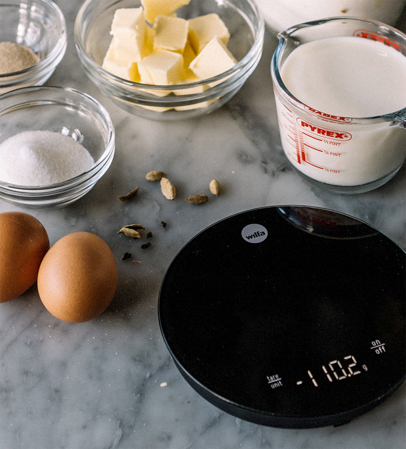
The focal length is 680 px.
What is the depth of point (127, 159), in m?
0.463
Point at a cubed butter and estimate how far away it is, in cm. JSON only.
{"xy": [212, 60], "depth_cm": 45.1}
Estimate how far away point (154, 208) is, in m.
0.439
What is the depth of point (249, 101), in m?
0.489
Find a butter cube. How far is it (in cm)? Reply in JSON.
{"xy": [129, 33], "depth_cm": 44.3}
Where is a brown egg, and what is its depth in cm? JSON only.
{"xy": [77, 277], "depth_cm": 37.3}
